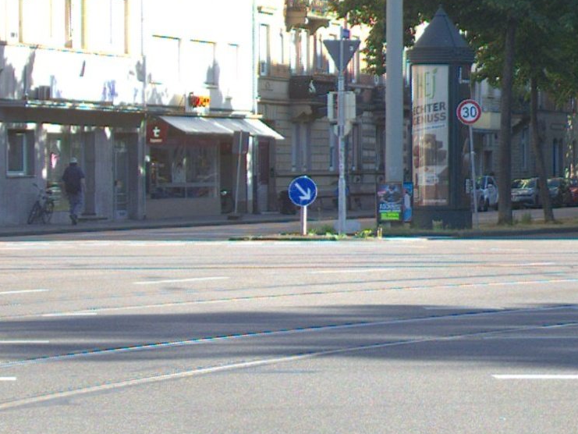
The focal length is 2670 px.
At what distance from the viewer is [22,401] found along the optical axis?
15.2 metres

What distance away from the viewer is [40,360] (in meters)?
18.3

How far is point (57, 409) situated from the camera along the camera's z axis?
14.7m

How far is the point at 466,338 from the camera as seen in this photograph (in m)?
20.0

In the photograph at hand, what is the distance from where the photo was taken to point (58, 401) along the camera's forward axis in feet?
49.7

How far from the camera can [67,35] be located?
80.1m

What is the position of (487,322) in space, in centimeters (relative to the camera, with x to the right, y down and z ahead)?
(163, 86, 2192)

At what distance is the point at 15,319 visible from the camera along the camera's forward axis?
22.5 metres

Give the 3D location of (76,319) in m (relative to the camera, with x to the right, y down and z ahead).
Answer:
(-1.77, 0.85, 22.35)

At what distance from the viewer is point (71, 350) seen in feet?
62.0

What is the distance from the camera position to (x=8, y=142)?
76.6 meters

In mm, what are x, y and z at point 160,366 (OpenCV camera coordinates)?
(-835, 964, 17464)
